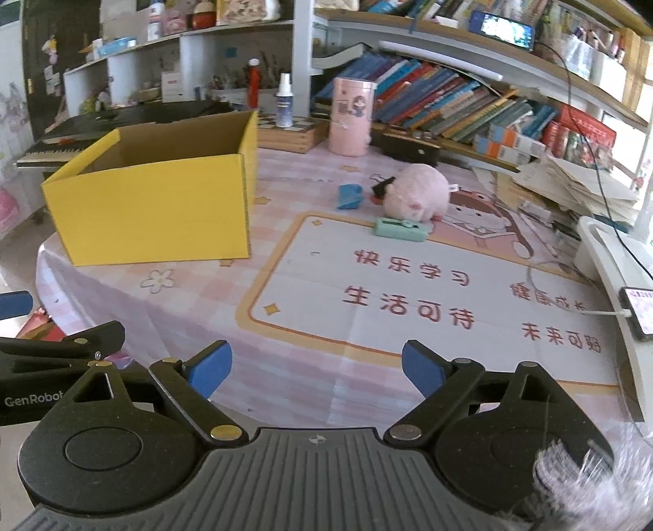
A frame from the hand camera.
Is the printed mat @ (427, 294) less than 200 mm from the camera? no
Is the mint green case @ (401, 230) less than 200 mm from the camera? no
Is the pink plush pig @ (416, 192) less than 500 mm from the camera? yes
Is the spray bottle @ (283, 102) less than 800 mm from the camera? yes
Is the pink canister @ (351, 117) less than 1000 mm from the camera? yes
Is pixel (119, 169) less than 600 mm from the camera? yes
